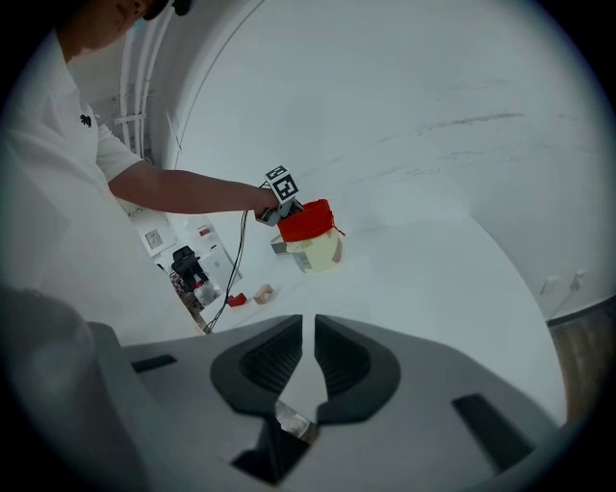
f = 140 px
From where this photo was taken, how far away is the container @ (310, 230) in cm?

39.0 centimeters

Determine whether the spot at (347, 226) or the spot at (423, 276) is closer to the camera.

the spot at (423, 276)

How far is the spot at (244, 289) from me, looking through this camera in cm?

52.0 centimeters

what's the real distance the spot at (347, 226) to the container @ (310, 230)
(in cm)

28.1 centimeters

Work out which of the spot at (382, 252) and the spot at (336, 301) is closer to the camera.

the spot at (336, 301)

closest to cam between the spot at (227, 163) and the spot at (311, 276)?

the spot at (311, 276)

Kindly provide the distance between the spot at (227, 163) and the spot at (311, 276). (in cm)

93.1 centimeters

